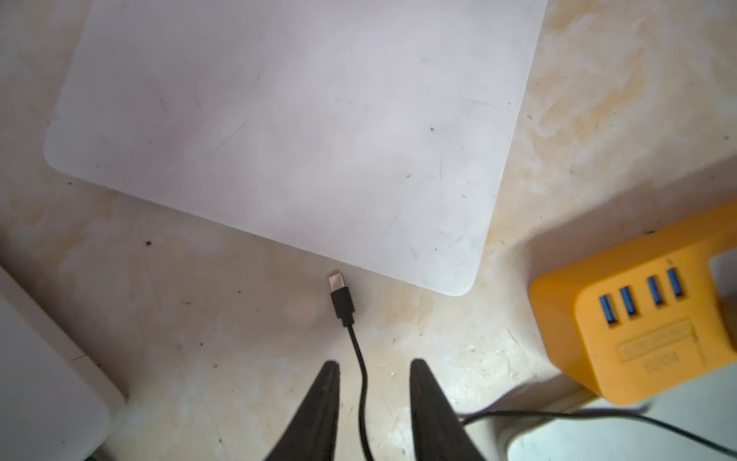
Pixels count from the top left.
depth to the orange power strip @ column 638, row 327: 4.2 inches
distance camera to the white laptop @ column 299, row 139: 4.9 inches
the spot at column 218, row 237 camera range: 5.3 inches
Euclidean the spot at column 218, row 237–the spot at column 541, row 415: 7.1 inches
the bare plug @ column 340, row 293 observed depth: 5.0 inches
Distance (the bare plug @ column 340, row 293, the orange power strip @ column 638, row 327): 5.1 inches
